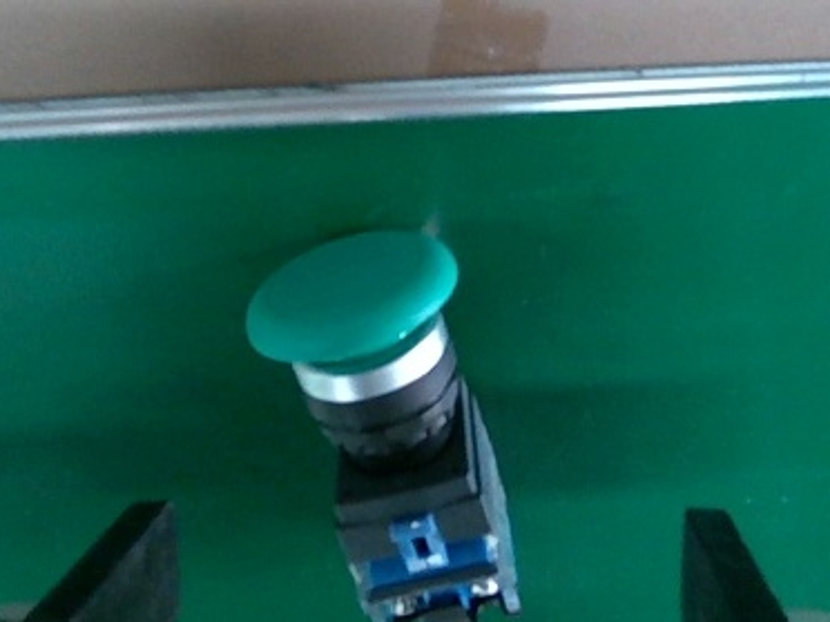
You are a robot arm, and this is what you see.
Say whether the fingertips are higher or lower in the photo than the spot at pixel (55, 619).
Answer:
higher
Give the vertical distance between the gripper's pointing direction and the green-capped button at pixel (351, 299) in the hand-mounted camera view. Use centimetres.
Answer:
up 4.5 centimeters
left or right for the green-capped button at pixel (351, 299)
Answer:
left
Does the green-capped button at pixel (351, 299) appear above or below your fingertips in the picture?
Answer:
above
